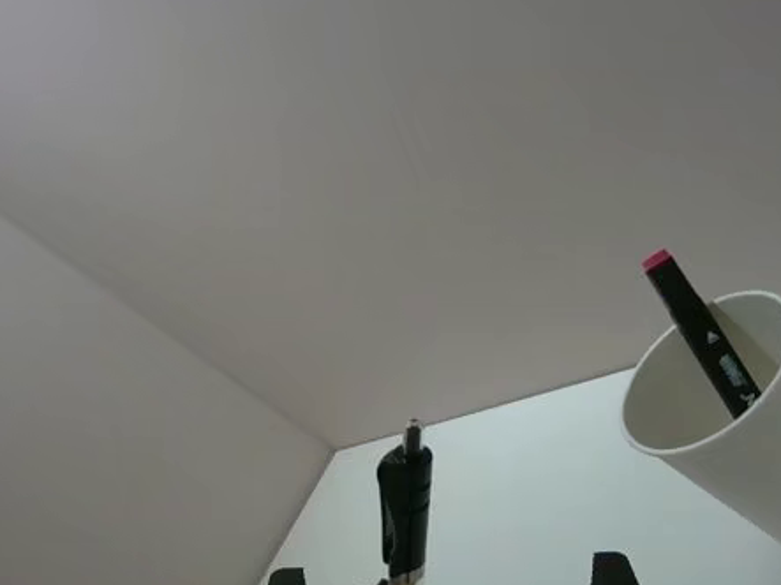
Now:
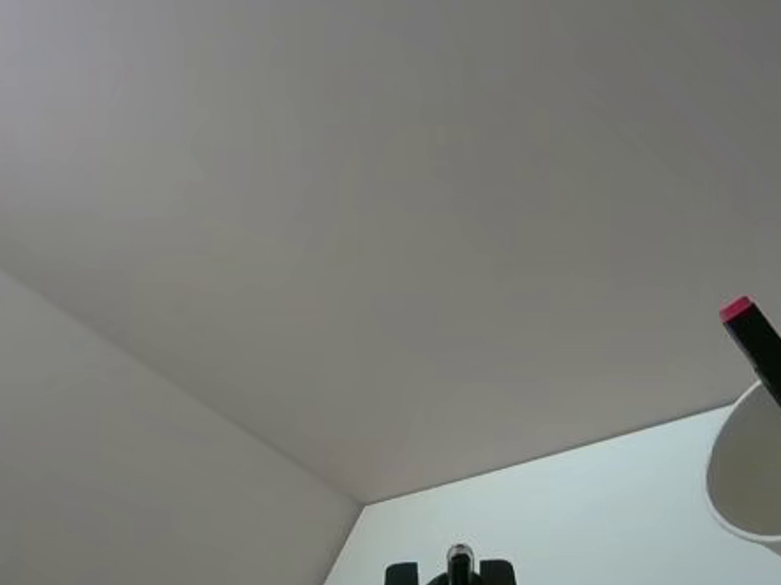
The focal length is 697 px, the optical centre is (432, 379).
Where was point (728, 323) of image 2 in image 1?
[649, 272]
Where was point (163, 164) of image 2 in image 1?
[151, 111]
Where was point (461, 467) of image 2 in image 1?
[426, 414]
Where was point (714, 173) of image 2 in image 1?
[651, 142]
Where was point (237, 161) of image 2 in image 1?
[222, 111]
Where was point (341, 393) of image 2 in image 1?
[315, 340]
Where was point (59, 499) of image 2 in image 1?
[43, 431]
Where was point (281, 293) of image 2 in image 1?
[260, 240]
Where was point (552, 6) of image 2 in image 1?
out of view
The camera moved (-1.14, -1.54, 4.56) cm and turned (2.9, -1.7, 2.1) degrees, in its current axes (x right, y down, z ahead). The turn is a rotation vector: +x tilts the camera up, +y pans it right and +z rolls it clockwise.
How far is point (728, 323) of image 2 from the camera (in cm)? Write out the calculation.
Same point in image 1: (649, 272)
Lens distortion: small
With the camera's turn undone = (649, 272) rotated by (-2.9, 1.7, -2.1) degrees = (667, 299)
Parallax in x = 667 − 728 = -61 px
Pixels from centre = 667 − 432 = 235 px
Depth = (focal length × move right − pixels from centre × move ahead) ÷ parallax = (697 × (-1.14) − 235 × 4.56) ÷ (-61) = (-794.58 − 1071.6) ÷ (-61) = -1866.18 ÷ (-61) = 30.6 cm
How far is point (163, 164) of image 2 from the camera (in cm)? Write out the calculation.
Same point in image 1: (151, 111)
Lens distortion: small
With the camera's turn undone = (151, 111) rotated by (-2.9, 1.7, -2.1) degrees = (171, 163)
Parallax in x = 171 − 163 = 8 px, too small to triangulate
Estimated depth ≈ 51.5 cm
